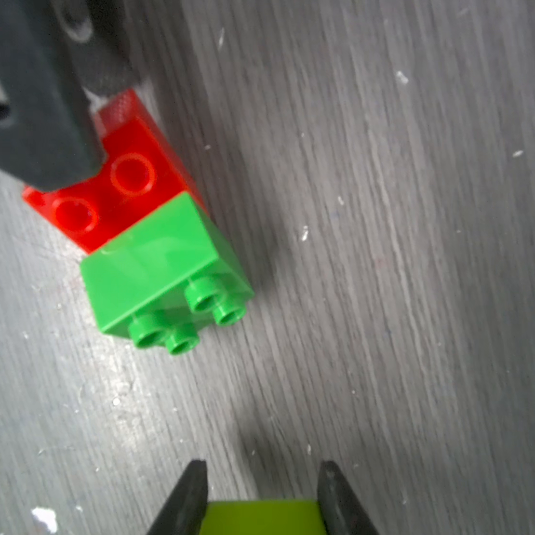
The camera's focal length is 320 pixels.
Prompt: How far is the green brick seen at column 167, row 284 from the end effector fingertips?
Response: Looks like 6.2 centimeters.

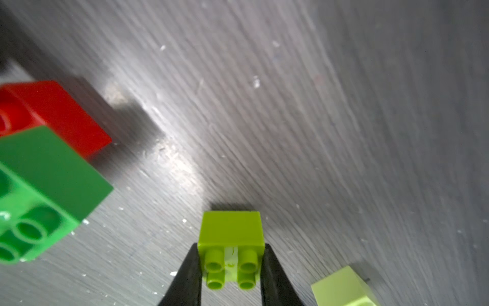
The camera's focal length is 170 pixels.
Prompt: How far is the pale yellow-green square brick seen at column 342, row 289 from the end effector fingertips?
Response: Looks like 8.1 centimeters.

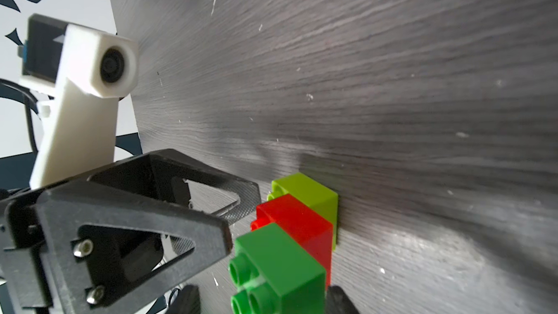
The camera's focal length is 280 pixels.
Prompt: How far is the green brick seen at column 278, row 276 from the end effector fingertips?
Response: Looks like 1.1 centimeters.

